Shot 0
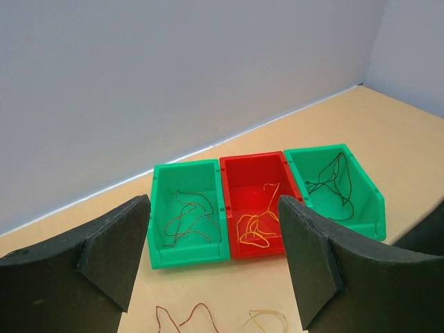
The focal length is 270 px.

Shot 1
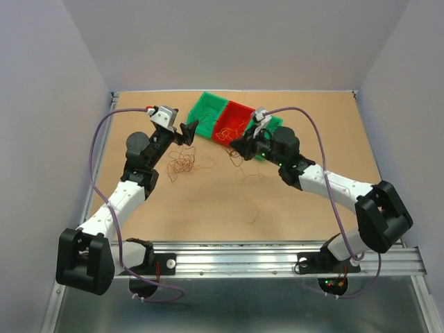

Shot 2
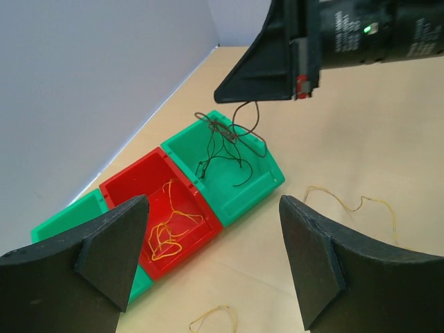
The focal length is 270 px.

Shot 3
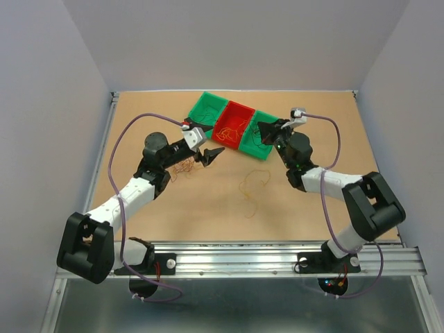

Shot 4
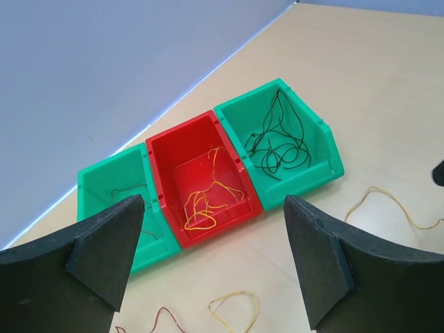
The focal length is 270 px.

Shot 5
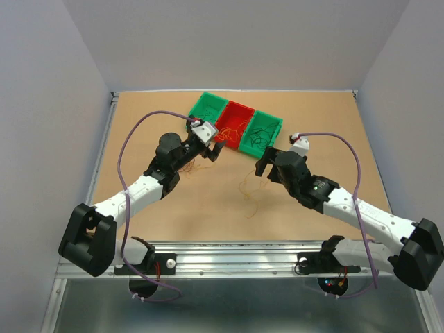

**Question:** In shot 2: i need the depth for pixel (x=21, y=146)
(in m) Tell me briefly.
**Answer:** It's about 0.466 meters away.

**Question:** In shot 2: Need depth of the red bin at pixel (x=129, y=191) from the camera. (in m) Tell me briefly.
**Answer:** It's 0.469 meters away.

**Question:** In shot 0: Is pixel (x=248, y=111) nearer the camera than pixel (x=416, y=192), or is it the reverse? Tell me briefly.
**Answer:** Pixel (x=416, y=192) is closer to the camera.

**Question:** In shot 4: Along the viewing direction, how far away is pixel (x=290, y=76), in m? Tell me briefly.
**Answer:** Looks like 0.558 meters.

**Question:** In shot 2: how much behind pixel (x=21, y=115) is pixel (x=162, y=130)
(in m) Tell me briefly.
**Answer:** 0.183 meters more distance.

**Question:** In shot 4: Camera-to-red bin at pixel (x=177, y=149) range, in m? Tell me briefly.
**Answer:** The red bin at pixel (x=177, y=149) sits about 0.456 meters away.

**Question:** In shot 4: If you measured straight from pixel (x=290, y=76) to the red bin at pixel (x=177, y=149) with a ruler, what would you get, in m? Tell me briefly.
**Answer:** 0.285 meters or so.

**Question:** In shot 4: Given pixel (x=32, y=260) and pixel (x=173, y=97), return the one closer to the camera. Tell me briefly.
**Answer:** Looks like pixel (x=32, y=260).

